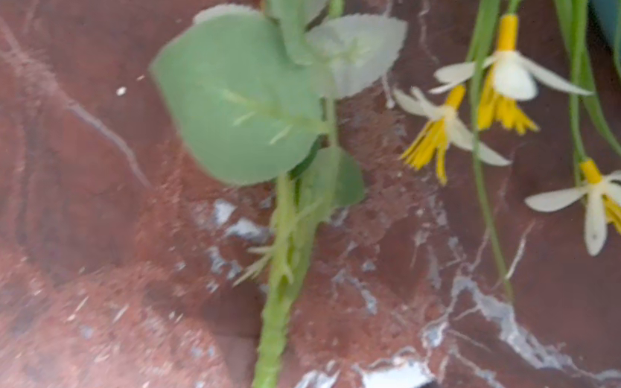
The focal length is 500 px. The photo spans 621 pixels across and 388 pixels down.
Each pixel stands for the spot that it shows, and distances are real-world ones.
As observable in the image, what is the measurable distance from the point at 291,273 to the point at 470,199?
6.7 cm

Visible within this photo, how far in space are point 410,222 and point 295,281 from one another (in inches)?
1.80

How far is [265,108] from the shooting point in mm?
103

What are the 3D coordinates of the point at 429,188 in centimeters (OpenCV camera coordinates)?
(3.6, -0.2, 15.8)

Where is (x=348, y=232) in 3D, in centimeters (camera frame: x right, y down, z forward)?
(1.1, 1.0, 15.3)

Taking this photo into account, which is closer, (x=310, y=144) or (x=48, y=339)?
(x=310, y=144)

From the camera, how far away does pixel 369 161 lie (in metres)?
0.153

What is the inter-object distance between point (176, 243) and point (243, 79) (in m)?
0.061

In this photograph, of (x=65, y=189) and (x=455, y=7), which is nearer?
(x=65, y=189)

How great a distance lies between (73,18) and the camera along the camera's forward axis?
13.3 cm

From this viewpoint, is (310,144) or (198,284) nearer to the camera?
(310,144)

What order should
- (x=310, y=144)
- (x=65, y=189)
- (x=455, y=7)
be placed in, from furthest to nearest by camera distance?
1. (x=455, y=7)
2. (x=65, y=189)
3. (x=310, y=144)

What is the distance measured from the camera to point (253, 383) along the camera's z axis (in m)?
0.149

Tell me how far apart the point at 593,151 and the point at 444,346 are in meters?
0.077

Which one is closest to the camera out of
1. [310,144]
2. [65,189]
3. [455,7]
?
[310,144]

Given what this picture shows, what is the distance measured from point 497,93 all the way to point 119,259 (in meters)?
0.106

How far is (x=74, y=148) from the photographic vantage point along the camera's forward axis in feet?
0.442

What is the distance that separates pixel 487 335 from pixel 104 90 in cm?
13.5

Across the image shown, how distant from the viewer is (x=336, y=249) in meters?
0.153

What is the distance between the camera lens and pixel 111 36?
0.443ft

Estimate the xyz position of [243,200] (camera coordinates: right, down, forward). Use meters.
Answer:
(-0.020, 0.001, 0.146)

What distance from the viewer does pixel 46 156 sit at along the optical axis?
133 millimetres

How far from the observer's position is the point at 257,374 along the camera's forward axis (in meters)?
0.142
